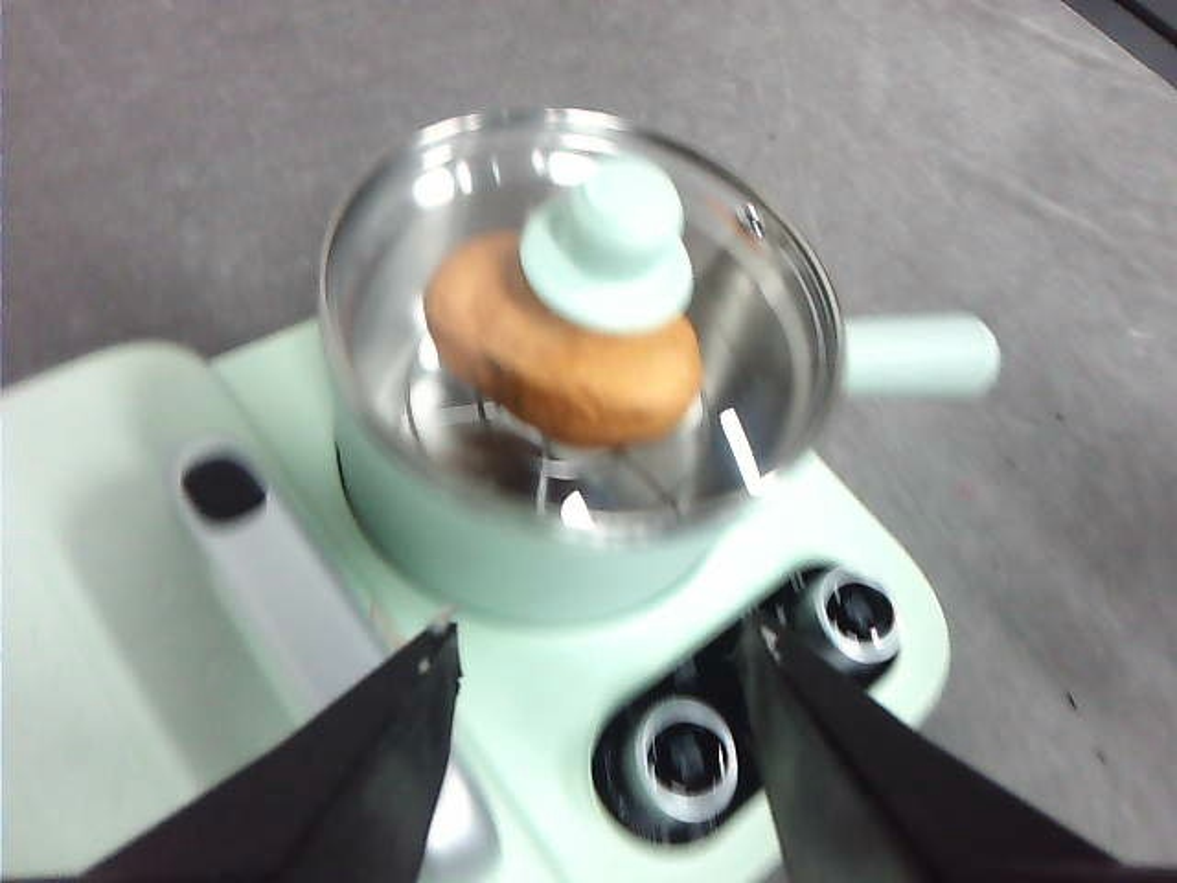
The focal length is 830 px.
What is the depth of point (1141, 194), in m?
0.591
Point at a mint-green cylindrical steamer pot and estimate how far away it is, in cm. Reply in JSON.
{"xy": [504, 523], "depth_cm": 21.7}
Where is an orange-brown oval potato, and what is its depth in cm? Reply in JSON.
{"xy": [591, 387], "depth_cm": 24.8}
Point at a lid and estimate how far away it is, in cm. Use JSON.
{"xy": [484, 173], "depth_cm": 28.2}
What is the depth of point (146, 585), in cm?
24.2
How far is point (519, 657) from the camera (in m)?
0.284
